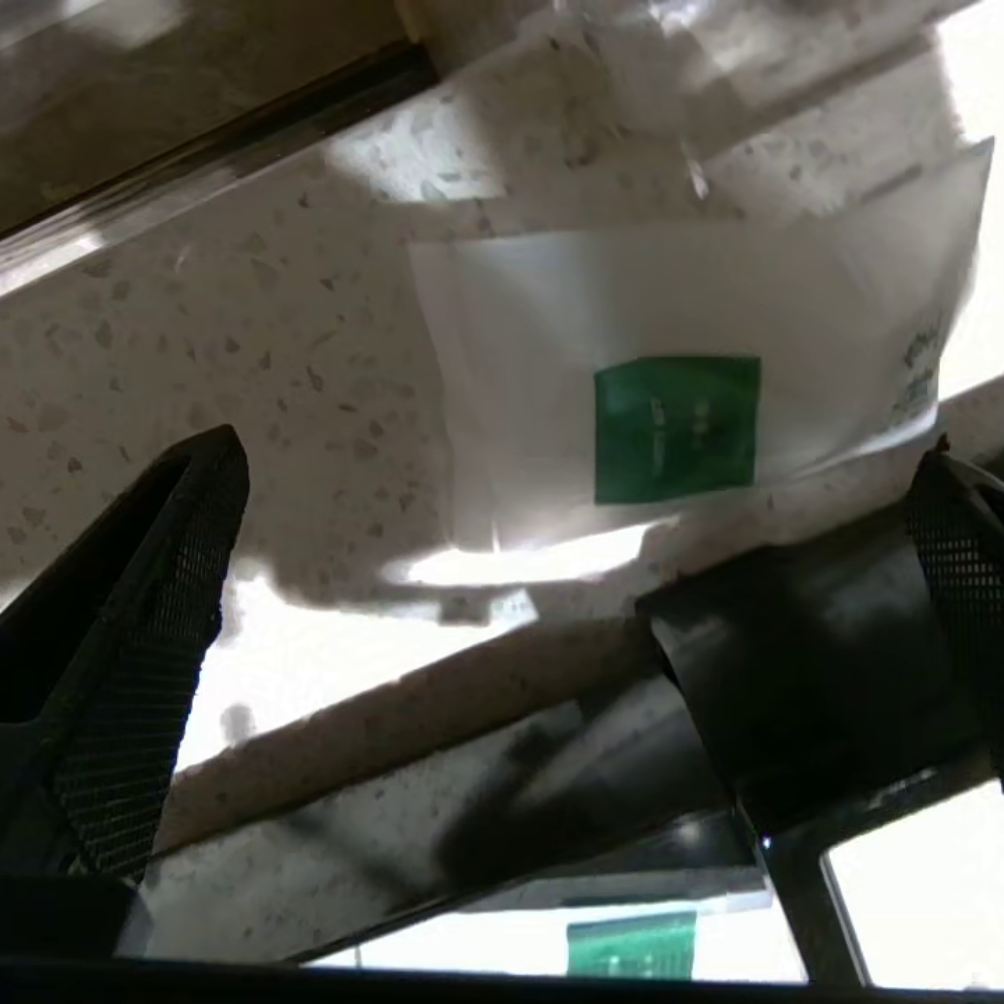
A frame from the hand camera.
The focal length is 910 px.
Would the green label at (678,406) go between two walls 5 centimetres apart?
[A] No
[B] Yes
[B]
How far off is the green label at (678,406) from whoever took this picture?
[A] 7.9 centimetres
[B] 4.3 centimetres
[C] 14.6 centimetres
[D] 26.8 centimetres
[C]
